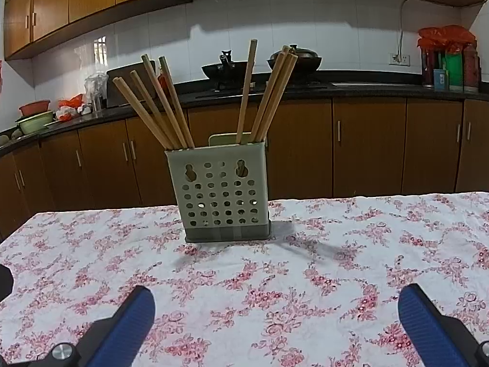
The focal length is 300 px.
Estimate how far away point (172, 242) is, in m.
0.434
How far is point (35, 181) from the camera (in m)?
1.481
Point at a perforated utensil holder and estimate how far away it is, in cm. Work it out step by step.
Location: (221, 189)
Opposite edges: (175, 196), (266, 189)
Size in the image = √((266 - 175)² + (196 - 189)²) = 91 px
Actual size ≈ 12.9 cm
Distance from the camera = focal length · actual size / size in the image = 300 · 12.9 / 91 = 42.5 cm
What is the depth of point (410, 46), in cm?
176.5
